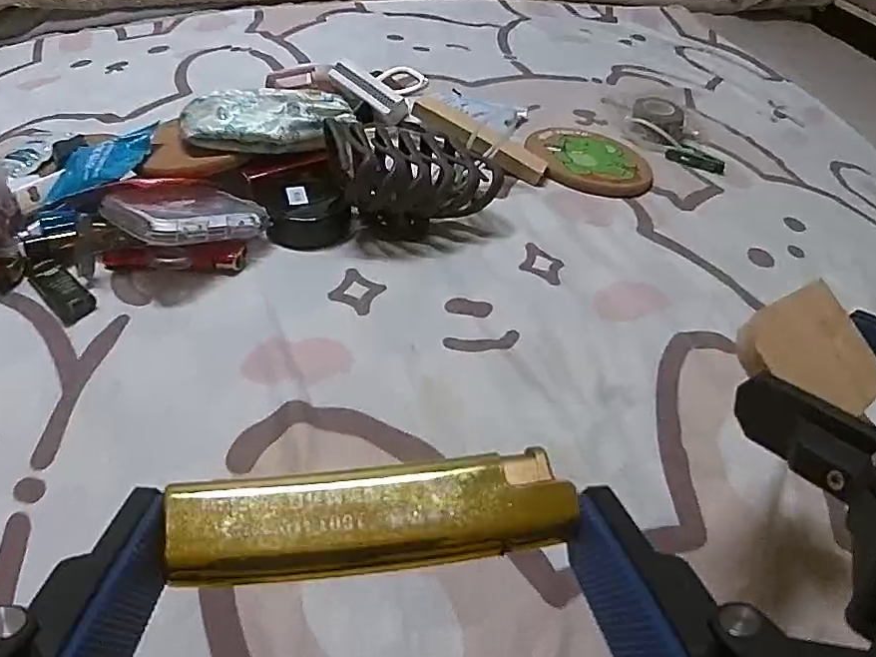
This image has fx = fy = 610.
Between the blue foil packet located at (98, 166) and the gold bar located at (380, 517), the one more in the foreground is the gold bar.
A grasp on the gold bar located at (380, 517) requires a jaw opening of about 0.019 metres.
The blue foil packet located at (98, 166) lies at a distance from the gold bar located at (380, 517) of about 0.301 metres.
